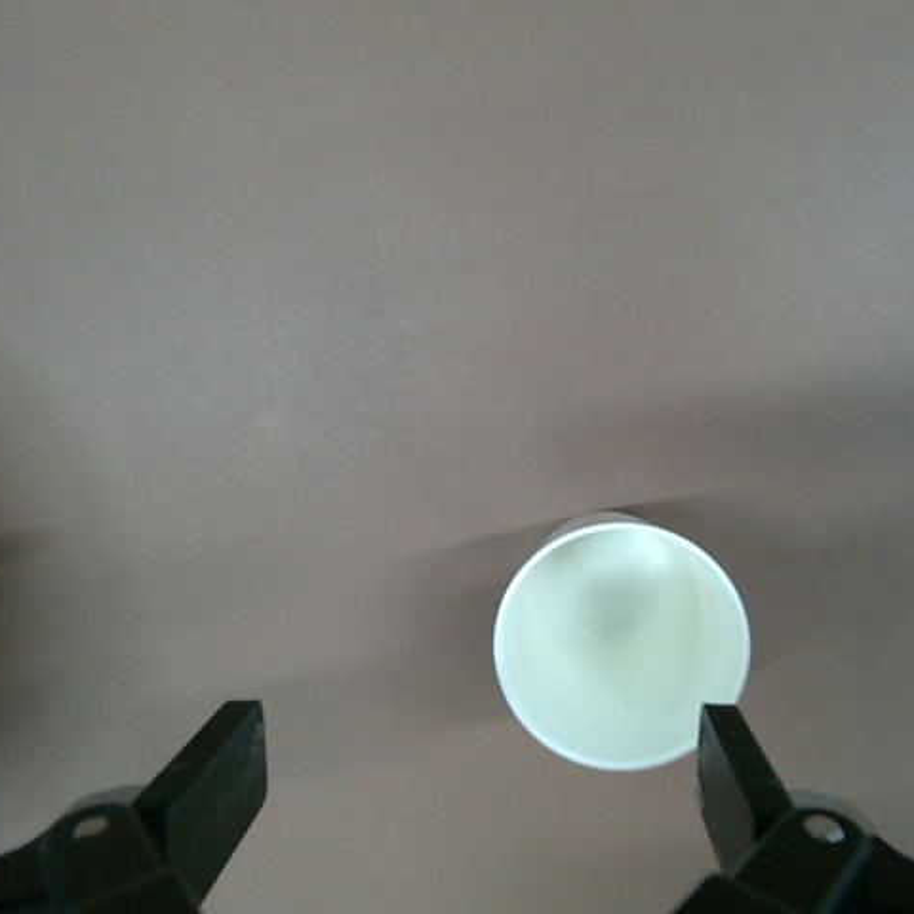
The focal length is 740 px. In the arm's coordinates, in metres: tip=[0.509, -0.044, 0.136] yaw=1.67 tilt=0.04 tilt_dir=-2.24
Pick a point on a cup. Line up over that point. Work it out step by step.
Cup: pixel (621, 636)
Spot straight below the gripper: (500, 652)
Error right in the image ≈ 0.044 m
Error up in the image ≈ -0.017 m (as if seen from straight overhead; perspective puts the point's pixel above the landing spot)
Image right, in the arm's axes = (cos(yaw), sin(yaw)) = (cos(1.67), sin(1.67)) = (-0.099, 0.995)
Image up, in the arm's axes = (-sin(yaw), cos(yaw)) = (-0.995, -0.099)
Move = error right × image right + error up × image up = 0.044 × (-0.099, 0.995) + (-0.017) × (-0.995, -0.099) = (0.013, 0.045) m
Target = tip + move = (0.509, -0.044) + (0.013, 0.045) = (0.522, 0.001) m
Length of the move = √(0.013² + 0.045²) = 0.047 m
Lined up before the move (within 0.02 m)? 0.047 ≥ 0.02, so no
